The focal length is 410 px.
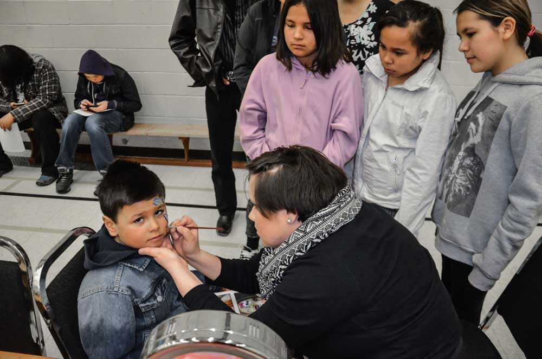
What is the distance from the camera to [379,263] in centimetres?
98

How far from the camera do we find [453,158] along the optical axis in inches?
58.9

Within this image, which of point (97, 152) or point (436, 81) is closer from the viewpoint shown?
point (436, 81)

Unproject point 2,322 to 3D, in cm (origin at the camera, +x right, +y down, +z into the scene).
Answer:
(-79, 42, 121)

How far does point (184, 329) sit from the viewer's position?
423mm

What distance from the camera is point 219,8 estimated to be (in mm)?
2154

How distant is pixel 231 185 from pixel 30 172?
6.77 ft

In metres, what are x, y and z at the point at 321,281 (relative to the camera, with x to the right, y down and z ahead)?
(0.12, 0.23, 0.94)

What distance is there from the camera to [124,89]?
3510 millimetres

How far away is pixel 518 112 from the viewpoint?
1231 millimetres

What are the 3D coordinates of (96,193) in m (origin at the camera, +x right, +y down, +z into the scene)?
(-0.57, 0.05, 1.34)

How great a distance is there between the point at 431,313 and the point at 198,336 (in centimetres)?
79

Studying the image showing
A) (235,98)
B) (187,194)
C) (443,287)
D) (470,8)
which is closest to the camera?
(443,287)

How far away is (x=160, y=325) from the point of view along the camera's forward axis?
1.48ft

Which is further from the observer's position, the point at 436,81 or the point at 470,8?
the point at 436,81

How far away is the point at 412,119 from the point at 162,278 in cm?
106

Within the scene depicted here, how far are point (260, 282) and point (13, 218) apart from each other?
2408 millimetres

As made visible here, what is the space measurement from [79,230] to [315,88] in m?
1.04

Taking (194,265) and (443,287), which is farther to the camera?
(194,265)

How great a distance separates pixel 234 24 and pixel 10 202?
2.21 meters

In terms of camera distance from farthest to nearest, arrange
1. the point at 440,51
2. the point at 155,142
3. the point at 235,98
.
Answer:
the point at 155,142, the point at 235,98, the point at 440,51

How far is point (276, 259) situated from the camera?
1110 mm

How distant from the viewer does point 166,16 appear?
345cm
